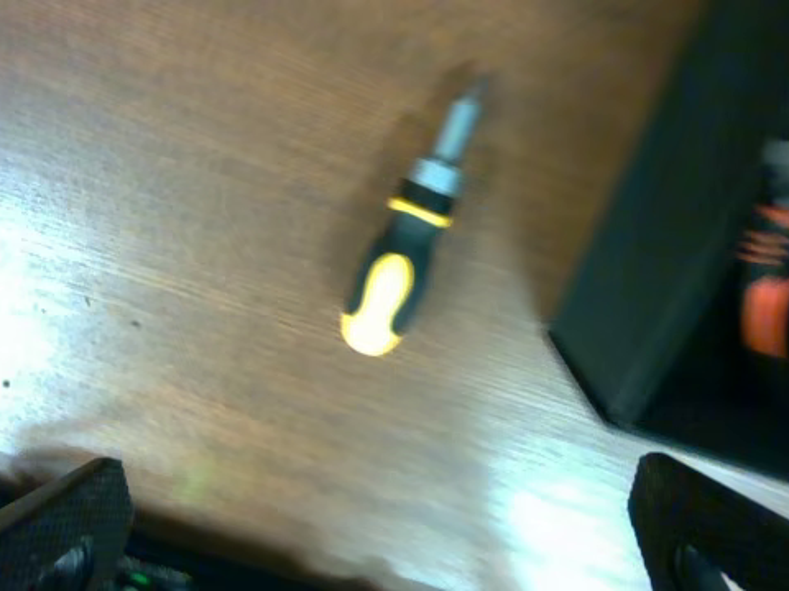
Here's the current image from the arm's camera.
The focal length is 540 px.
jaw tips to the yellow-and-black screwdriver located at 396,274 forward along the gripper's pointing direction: 12.4 cm
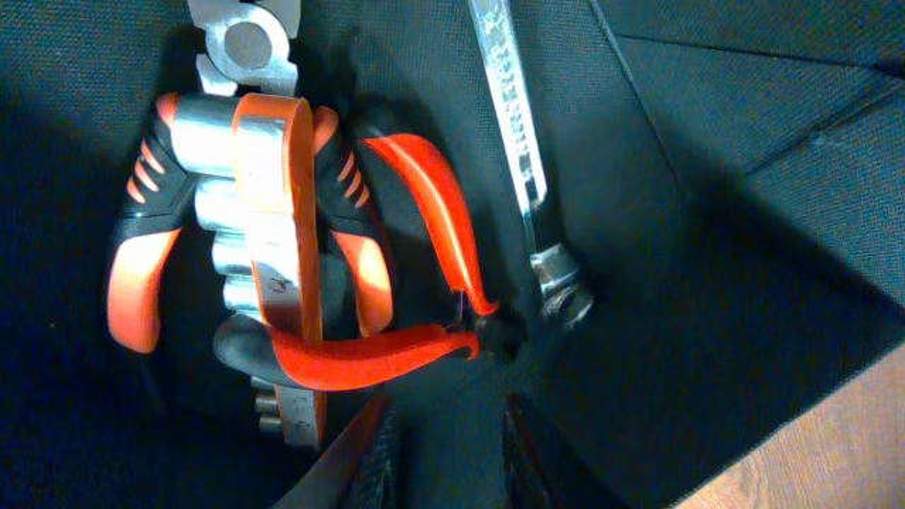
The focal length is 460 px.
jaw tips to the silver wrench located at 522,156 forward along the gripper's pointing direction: 6.8 cm
